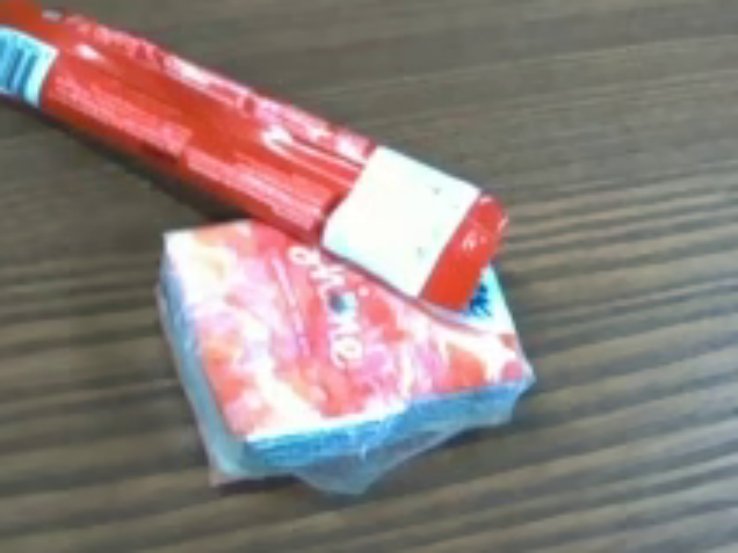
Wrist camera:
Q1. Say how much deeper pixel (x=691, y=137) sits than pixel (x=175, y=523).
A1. 8.3 centimeters

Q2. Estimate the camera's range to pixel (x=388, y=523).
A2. 25.9 centimeters

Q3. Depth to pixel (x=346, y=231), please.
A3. 24.8 centimeters

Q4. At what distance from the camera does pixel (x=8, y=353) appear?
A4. 25.6 centimeters

